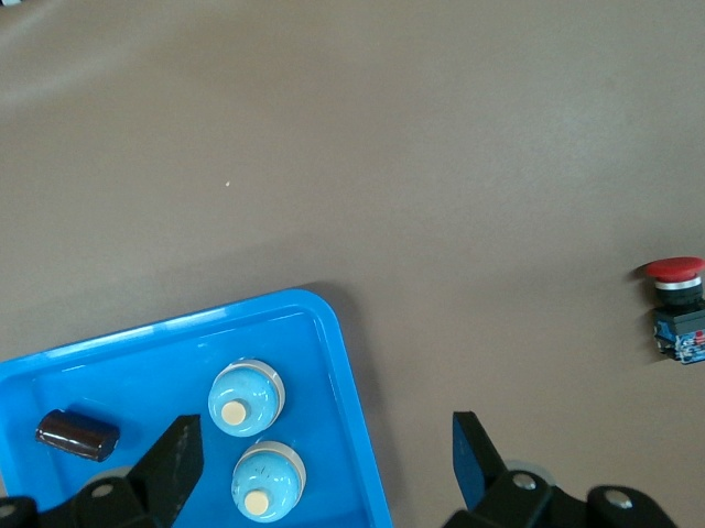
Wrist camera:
Question: What's the distance between the spot at pixel 659,306 and the red push button at 674,309?
Answer: roughly 19 mm

Question: What's the distance to the red push button at 674,309 from the camera position?
Answer: roughly 330 mm

Question: The spot at pixel 58,502 is how far from the camera?
Answer: roughly 397 mm

